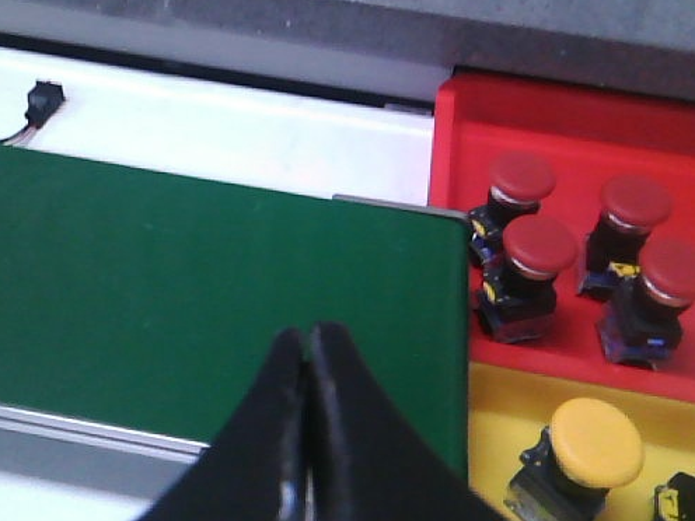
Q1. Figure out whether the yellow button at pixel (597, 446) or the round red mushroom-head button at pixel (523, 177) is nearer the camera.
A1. yellow button

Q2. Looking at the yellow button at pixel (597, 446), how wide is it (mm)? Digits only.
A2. 35

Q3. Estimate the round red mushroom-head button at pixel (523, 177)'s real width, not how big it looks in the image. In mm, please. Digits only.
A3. 36

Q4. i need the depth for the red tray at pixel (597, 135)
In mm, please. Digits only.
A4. 531

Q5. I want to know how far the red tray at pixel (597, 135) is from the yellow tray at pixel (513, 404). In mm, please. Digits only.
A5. 251

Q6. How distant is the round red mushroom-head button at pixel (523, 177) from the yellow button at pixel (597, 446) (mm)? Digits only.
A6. 157

